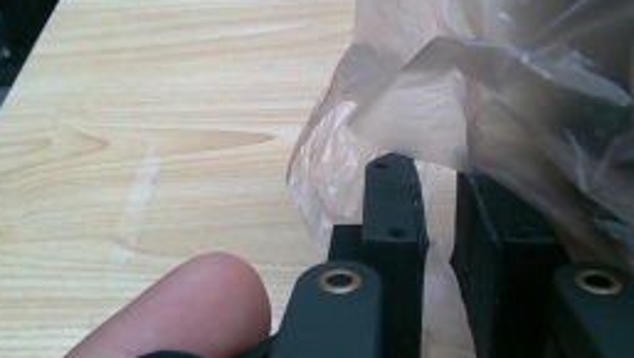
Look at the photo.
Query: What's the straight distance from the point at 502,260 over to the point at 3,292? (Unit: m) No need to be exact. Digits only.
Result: 0.19
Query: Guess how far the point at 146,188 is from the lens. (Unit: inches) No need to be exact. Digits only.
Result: 9
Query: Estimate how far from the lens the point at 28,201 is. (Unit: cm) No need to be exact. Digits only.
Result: 23
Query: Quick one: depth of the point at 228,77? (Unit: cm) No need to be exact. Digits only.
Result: 27
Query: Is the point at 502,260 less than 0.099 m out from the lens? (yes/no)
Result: yes
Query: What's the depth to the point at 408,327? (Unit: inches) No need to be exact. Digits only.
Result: 3
